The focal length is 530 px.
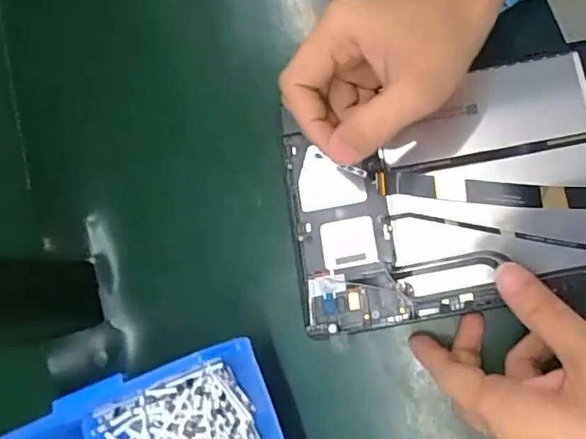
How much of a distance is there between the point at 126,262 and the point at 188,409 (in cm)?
10.5

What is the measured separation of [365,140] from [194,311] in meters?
0.183

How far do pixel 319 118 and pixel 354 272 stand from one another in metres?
0.101

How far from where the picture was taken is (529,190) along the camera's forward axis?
0.301 metres

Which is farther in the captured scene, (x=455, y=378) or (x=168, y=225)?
(x=168, y=225)

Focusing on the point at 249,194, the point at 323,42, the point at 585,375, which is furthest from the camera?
the point at 249,194

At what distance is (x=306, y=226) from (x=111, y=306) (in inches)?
5.72

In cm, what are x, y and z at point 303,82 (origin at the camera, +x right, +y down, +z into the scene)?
(0.7, -7.2, 27.3)

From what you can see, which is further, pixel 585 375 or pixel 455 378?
pixel 455 378

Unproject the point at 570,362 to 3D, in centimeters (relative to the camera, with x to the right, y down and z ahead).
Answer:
(12.4, 6.4, 22.6)

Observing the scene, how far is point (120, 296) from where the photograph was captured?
15.45 inches

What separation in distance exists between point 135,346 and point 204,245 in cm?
7.6

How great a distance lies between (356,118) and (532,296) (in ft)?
0.402

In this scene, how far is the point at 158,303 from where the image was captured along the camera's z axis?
387 millimetres

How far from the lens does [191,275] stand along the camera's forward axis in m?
0.385

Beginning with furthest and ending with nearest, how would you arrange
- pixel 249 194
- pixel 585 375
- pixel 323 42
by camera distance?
pixel 249 194 → pixel 323 42 → pixel 585 375

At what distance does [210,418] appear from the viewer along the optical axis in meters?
0.361

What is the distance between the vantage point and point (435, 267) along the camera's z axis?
1.038 ft

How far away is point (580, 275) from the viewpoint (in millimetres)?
291

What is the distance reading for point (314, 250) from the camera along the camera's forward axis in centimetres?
33.8

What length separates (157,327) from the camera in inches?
15.14

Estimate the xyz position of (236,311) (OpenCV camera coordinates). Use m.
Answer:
(-0.034, 0.059, 0.380)
